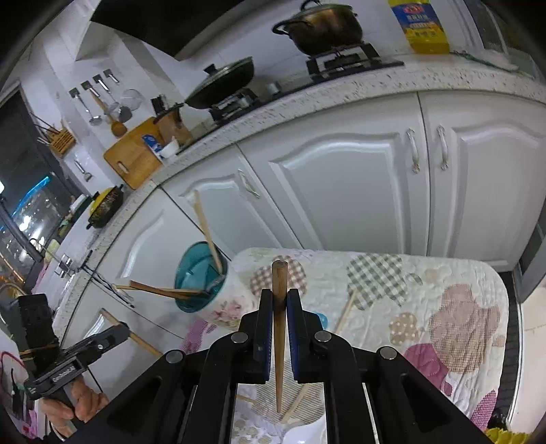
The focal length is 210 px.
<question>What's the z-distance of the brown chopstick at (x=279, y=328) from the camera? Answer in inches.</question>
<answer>5.0 in.</answer>
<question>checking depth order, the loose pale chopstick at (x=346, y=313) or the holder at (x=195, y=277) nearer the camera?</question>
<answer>The loose pale chopstick.</answer>
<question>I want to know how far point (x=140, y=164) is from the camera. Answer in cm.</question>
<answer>88.4 cm.</answer>
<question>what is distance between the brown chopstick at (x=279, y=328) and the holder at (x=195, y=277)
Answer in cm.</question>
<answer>29.6 cm.</answer>
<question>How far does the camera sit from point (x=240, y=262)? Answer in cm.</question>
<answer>50.1 cm.</answer>
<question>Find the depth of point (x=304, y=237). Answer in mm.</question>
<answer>717 mm.</answer>
